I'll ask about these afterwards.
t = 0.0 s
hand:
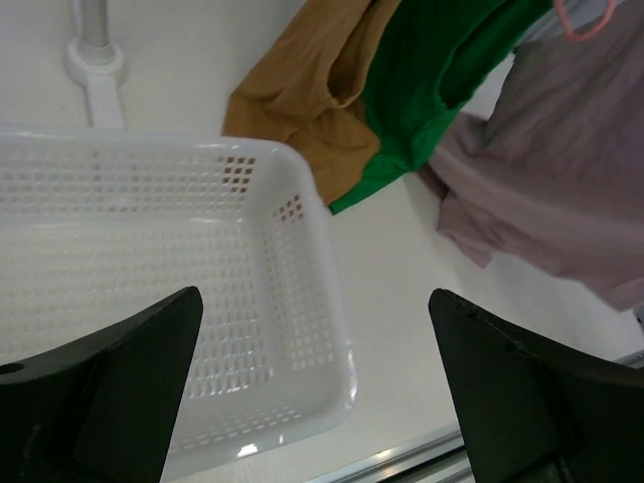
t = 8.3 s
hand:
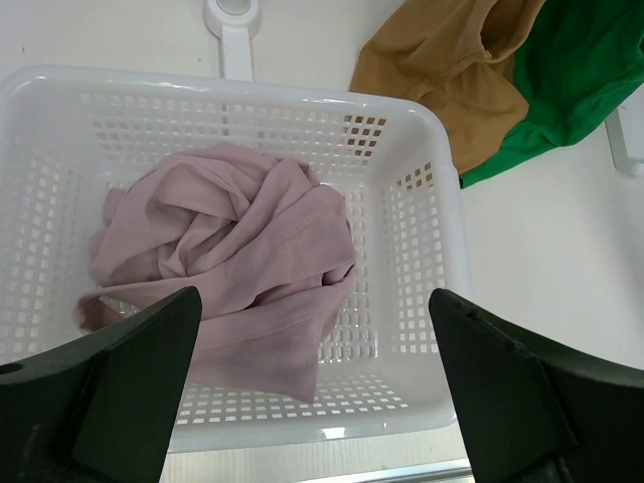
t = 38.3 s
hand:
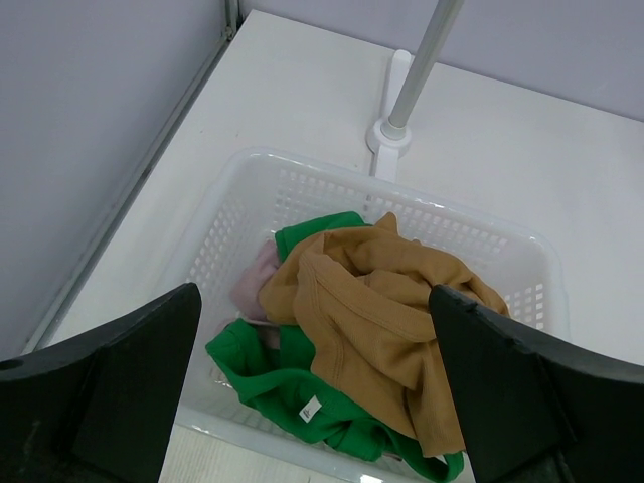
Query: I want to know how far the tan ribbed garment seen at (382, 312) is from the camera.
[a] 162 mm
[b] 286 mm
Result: [b] 286 mm
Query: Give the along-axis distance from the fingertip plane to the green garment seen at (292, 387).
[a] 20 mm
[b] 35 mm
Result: [b] 35 mm
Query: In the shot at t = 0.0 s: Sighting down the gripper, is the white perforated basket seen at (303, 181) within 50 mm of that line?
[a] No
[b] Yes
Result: [a] No
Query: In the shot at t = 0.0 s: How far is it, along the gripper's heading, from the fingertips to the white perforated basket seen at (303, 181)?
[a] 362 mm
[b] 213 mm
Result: [b] 213 mm
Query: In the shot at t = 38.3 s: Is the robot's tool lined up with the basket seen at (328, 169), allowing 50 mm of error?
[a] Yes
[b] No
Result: [b] No
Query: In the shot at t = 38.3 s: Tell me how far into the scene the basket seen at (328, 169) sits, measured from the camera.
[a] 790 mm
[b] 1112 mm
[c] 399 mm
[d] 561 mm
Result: [c] 399 mm
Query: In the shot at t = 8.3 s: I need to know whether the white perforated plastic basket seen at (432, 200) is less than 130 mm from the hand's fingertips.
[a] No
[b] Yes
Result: [a] No
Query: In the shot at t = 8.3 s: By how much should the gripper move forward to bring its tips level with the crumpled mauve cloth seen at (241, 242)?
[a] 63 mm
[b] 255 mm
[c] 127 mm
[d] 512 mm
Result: [c] 127 mm
